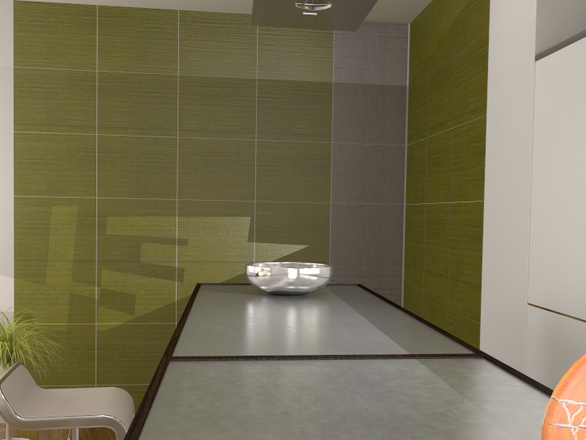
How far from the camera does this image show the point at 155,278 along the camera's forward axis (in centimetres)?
484

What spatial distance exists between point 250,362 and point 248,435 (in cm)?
45

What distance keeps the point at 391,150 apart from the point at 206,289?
2.62 m

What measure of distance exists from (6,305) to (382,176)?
2.66 metres

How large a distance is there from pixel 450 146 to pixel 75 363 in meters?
2.83

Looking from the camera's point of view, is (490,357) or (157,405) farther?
(490,357)

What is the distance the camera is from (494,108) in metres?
3.32

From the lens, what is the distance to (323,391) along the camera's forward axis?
3.77 ft

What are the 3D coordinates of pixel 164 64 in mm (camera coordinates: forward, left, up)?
(4832, 846, 1029)

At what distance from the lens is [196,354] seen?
1.44m

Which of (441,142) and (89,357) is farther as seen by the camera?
(89,357)

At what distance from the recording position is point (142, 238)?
483 cm

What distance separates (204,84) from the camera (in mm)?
4858

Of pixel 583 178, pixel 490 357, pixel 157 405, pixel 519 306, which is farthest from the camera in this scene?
pixel 519 306

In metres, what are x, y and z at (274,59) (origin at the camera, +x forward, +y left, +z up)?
(4.89, 0.13, 1.09)

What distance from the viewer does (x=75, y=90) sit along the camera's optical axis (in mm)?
4785

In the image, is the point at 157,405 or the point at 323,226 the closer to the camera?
the point at 157,405

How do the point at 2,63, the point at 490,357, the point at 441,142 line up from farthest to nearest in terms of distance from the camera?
the point at 2,63 → the point at 441,142 → the point at 490,357

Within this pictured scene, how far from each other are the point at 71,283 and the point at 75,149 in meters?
0.88

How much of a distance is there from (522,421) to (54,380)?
170 inches

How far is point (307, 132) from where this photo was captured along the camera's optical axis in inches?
194

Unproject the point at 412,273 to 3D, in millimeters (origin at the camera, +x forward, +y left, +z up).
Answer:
(4759, -805, -360)

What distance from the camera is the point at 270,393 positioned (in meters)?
1.14
